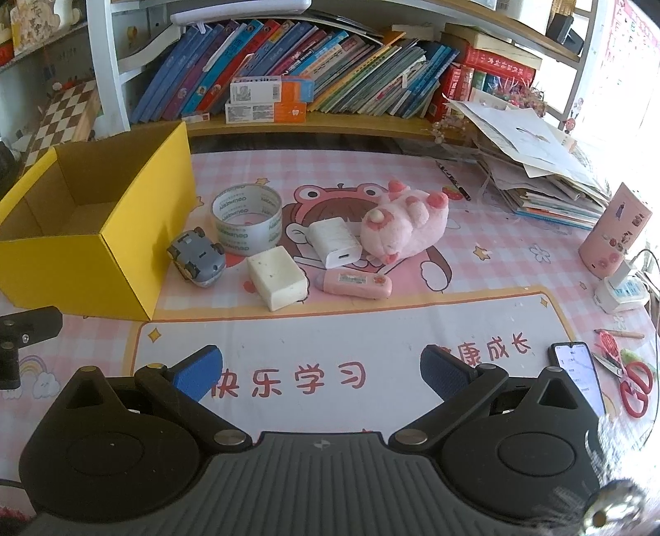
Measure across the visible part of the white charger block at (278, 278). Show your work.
Actual size ≈ 5.8 cm
Endpoints: (267, 250), (289, 304)
Size in the image = sqrt((289 - 267)^2 + (304 - 250)^2) = 58 px
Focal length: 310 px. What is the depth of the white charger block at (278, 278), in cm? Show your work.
Distance = focal length * actual size / size in the image = 310 * 5.8 / 58 = 31.0 cm
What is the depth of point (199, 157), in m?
0.483
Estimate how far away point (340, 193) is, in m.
0.430
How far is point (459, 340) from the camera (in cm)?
28.5
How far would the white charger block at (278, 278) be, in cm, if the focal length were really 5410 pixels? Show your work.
Distance = focal length * actual size / size in the image = 5410 * 5.8 / 58 = 541.0 cm
